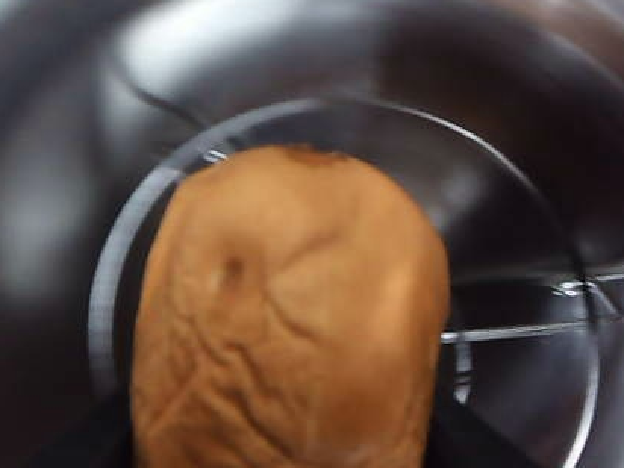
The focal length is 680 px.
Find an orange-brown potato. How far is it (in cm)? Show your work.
Pixel: (287, 370)
Edge pixels: (132, 362), (434, 382)
Apparent size = √((434 - 132)² + (382 - 362)²) = 303 px
Real size ≈ 4.3 cm
Distance = focal length · real size / apparent size = 680 · 4.3 / 303 = 9.7 cm
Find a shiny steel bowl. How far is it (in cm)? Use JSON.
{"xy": [623, 317], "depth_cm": 15.5}
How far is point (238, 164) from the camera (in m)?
0.10
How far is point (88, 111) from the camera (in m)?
0.15
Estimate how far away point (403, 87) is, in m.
0.15
